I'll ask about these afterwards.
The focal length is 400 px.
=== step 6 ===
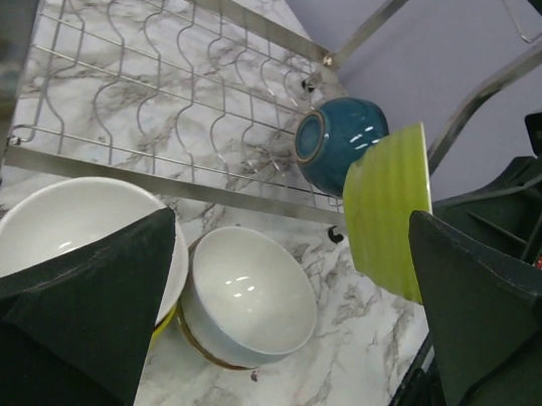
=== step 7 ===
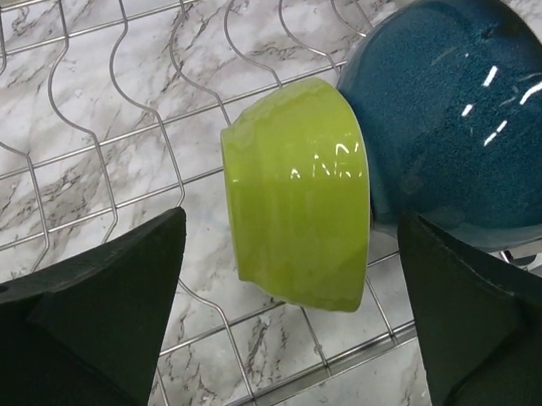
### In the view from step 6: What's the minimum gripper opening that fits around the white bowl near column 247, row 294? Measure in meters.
About 0.111 metres

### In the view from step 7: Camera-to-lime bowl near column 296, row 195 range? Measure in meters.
About 0.141 metres

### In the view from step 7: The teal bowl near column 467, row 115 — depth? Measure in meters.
About 0.132 metres

